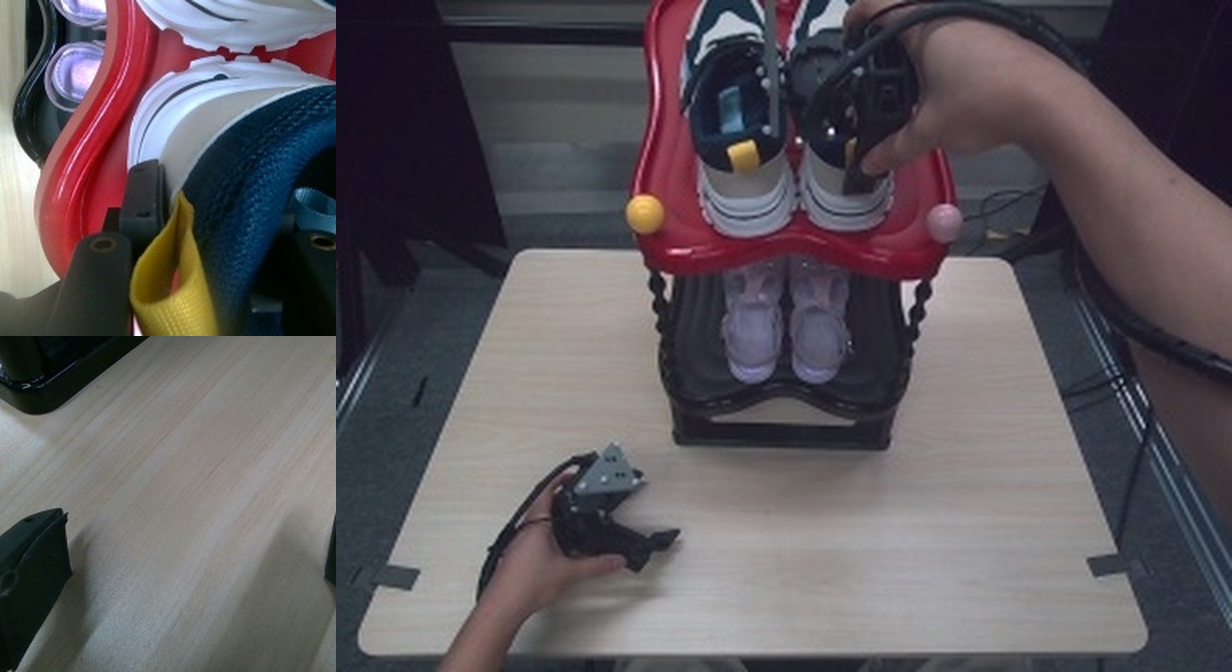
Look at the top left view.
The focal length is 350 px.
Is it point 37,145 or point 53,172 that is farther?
point 37,145

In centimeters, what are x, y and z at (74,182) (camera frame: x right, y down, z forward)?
(-4.1, 0.6, 15.3)

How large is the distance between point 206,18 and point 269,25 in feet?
0.07

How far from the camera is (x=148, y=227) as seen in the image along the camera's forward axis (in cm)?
8.1

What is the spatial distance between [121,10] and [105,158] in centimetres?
6.2

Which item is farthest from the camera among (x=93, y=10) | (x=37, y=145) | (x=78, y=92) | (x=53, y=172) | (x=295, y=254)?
(x=37, y=145)

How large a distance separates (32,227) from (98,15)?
0.31 meters

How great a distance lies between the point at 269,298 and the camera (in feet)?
0.25

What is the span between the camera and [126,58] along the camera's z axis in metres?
0.14

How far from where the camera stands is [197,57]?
0.13 meters

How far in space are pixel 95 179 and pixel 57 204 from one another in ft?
0.07

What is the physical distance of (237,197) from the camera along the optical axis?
0.07 metres

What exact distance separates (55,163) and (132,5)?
0.236ft

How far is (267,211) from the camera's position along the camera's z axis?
75mm

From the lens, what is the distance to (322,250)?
0.07 meters

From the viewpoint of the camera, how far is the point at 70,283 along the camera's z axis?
0.202 feet

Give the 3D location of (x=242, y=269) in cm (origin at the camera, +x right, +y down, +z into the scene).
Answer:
(1.5, 2.1, 7.2)

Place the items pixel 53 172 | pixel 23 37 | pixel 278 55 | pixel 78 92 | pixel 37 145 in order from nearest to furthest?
pixel 278 55 < pixel 53 172 < pixel 78 92 < pixel 37 145 < pixel 23 37

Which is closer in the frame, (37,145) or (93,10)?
(93,10)

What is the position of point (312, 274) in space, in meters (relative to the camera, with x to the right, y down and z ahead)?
(0.026, 0.019, 0.063)

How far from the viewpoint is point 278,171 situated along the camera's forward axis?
0.08 meters

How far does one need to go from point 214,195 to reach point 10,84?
15.78 inches

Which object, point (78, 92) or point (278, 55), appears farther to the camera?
point (78, 92)
